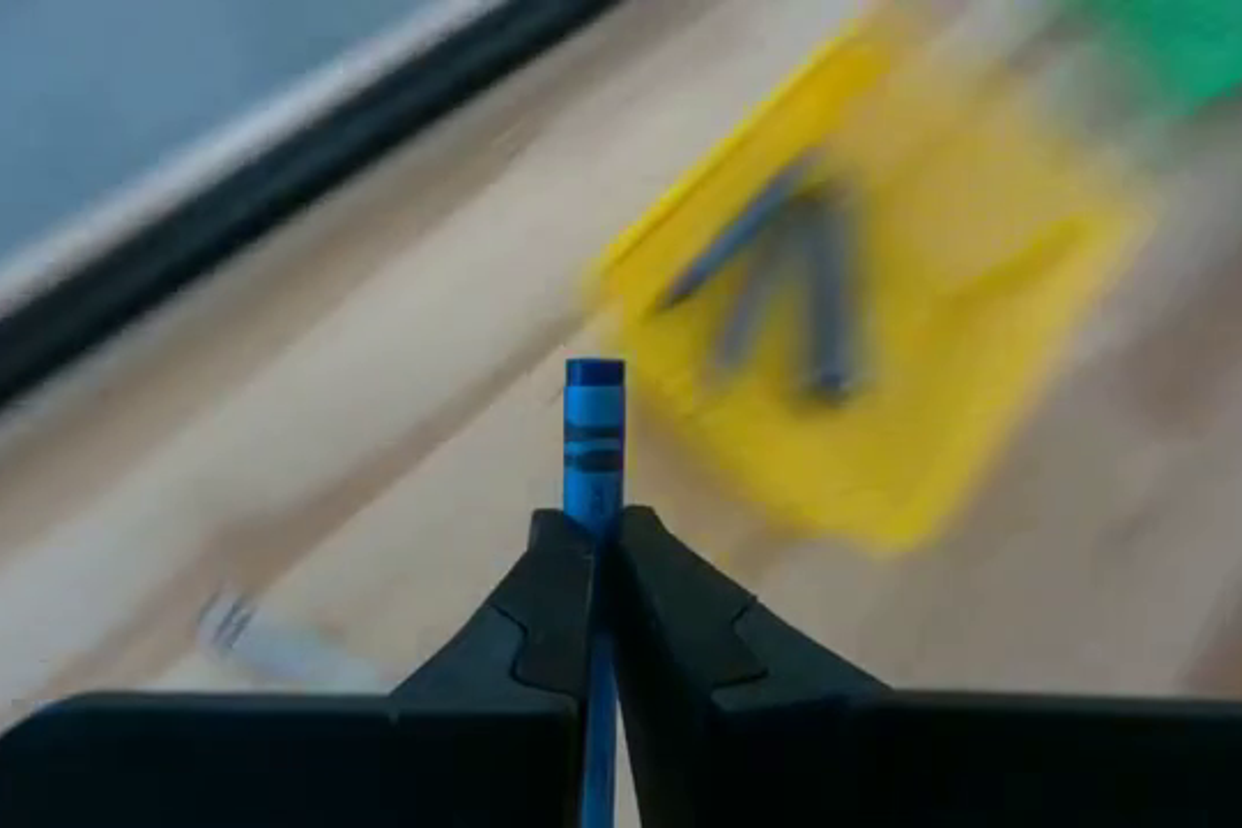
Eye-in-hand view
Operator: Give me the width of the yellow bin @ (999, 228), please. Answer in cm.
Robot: 11.4 centimetres
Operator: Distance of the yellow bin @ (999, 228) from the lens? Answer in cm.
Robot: 28.6 centimetres
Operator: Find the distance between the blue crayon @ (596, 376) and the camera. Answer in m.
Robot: 0.099 metres
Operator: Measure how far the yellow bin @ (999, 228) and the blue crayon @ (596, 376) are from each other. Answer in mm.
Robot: 263 millimetres
